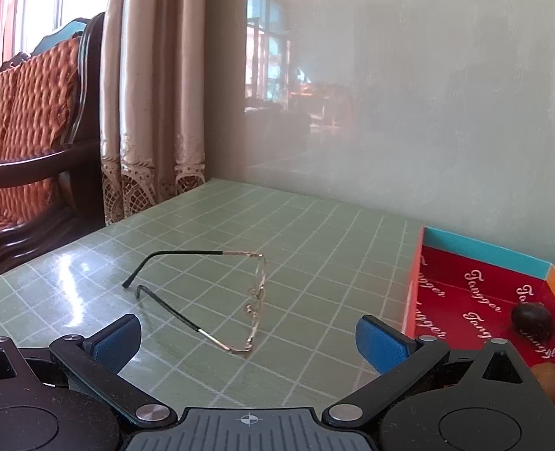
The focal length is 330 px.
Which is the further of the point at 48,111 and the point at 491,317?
the point at 48,111

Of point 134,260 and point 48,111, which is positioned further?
point 48,111

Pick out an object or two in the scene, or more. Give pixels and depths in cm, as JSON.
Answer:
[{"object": "eyeglasses", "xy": [260, 292], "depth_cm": 28.2}]

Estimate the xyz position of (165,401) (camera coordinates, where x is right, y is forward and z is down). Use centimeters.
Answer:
(-6.4, 16.5, 10.3)

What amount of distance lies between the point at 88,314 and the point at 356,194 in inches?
17.66

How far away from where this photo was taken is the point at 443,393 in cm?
6.3

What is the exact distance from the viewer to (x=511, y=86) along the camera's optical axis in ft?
1.22

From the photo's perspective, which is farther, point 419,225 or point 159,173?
point 159,173

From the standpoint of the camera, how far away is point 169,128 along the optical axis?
58.5 cm

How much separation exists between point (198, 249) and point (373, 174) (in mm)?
322

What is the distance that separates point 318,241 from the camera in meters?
0.39

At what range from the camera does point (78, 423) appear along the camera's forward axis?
0.05 metres

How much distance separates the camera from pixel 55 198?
23.72 inches

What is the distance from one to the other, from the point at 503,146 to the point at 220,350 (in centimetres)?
48.4

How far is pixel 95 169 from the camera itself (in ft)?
2.00

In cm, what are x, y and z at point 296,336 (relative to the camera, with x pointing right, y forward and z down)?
(1.5, 23.3, 8.1)

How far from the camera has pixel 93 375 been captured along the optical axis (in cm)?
6.7

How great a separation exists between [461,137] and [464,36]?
6.39 inches
